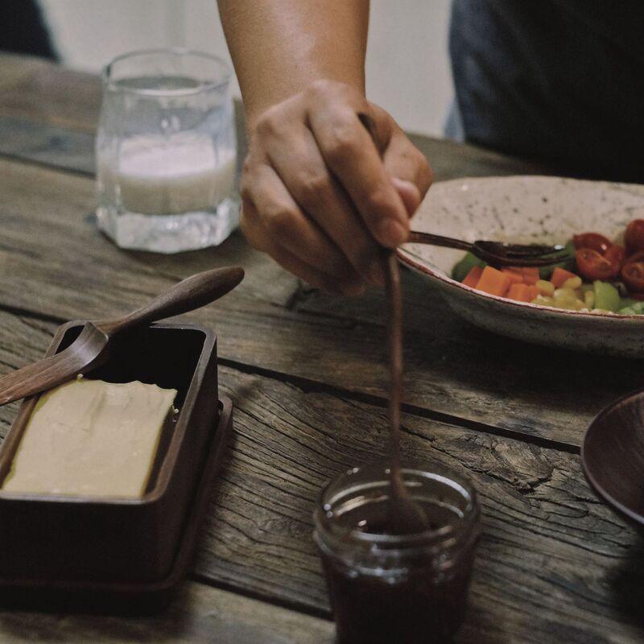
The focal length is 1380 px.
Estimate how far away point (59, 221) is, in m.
0.803
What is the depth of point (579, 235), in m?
0.716
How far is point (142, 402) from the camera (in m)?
0.547
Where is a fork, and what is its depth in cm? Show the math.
Location: (497, 249)
Edges: (407, 238), (568, 258)
Apparent size = √((568 − 407)² + (258 − 238)²) = 162 px
Physical size ≈ 8.2 cm
Distance = focal length × physical size ÷ apparent size = 1380 × 8.2 ÷ 162 = 69.9 cm
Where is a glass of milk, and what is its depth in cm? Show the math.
Location: (167, 152)
Edges: (167, 49), (167, 252)
Apparent size = 252 − 49 = 203 px
Physical size ≈ 11.4 cm
Distance = focal length × physical size ÷ apparent size = 1380 × 11.4 ÷ 203 = 77.5 cm
